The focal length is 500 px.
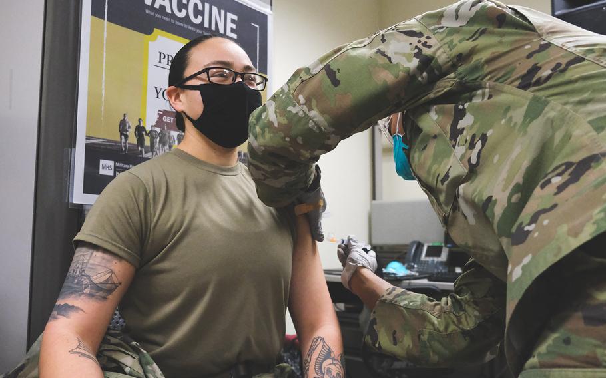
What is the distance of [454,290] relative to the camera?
1147 mm

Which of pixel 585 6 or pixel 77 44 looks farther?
pixel 585 6

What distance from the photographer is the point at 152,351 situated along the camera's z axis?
1.16 meters

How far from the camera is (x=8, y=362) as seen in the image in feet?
4.47

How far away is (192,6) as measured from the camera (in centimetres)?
168

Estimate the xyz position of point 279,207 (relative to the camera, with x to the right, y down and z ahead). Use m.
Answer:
(-0.07, 0.05, 1.43)

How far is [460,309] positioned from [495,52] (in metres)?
0.59

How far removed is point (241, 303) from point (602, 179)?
869 mm

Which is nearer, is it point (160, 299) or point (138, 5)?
point (160, 299)

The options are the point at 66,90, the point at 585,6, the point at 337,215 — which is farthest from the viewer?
the point at 337,215

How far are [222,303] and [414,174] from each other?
1.98ft

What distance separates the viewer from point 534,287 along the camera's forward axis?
703mm

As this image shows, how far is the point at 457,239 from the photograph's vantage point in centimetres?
81

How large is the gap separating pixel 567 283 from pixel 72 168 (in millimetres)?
1202

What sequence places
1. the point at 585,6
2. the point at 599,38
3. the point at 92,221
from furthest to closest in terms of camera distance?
the point at 585,6 → the point at 92,221 → the point at 599,38

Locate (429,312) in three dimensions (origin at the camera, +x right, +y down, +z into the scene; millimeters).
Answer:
(276, 270, 1094)

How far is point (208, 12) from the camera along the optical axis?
1.74m

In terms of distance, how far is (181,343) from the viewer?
1.17 metres

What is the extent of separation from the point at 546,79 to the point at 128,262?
2.97ft

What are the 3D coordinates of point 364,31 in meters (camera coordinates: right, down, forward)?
(0.49, -1.26, 3.99)

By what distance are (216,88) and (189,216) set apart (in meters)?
0.37

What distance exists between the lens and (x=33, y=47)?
1384mm

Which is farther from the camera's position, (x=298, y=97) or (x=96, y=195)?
(x=96, y=195)
